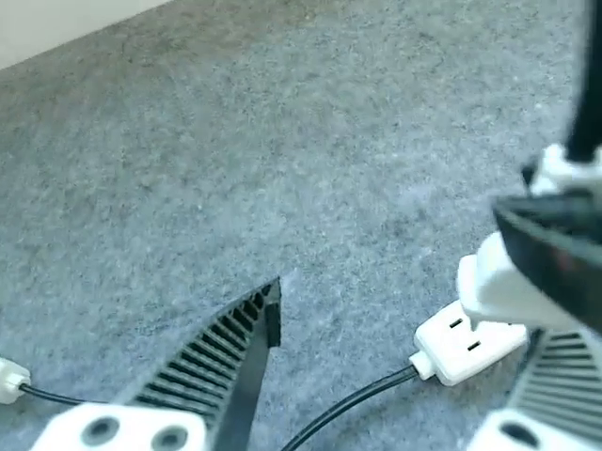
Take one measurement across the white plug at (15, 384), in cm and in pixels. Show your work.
Real size ≈ 1.9 cm
Opposite edges: (15, 364), (15, 400)
Size in pixels = 400 - 364 = 36 px
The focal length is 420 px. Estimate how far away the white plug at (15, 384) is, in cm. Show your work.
Distance from the camera = focal length · real size / size in pixels = 420 · 1.9 / 36 = 22.2 cm
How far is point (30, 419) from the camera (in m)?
0.227
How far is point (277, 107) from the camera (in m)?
0.298
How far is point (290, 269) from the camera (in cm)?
23.9
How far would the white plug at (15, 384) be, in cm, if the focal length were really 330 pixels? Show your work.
Distance from the camera = focal length · real size / size in pixels = 330 · 1.9 / 36 = 17.4 cm
